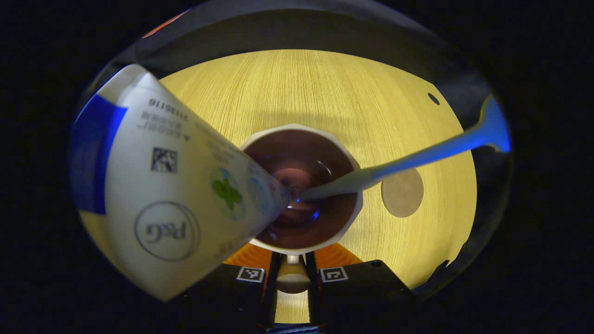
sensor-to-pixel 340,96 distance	272 mm.
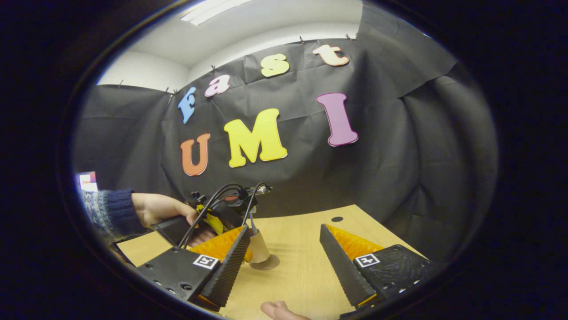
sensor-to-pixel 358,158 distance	627 mm.
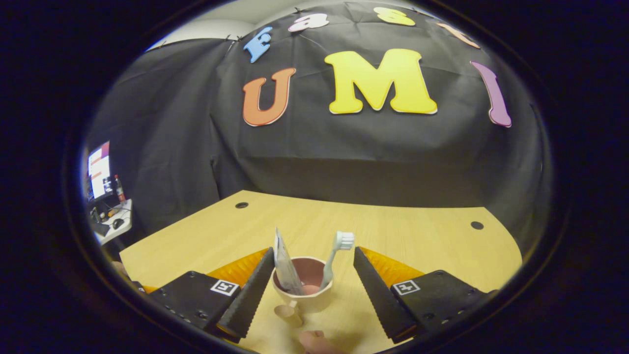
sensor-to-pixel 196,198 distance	747 mm.
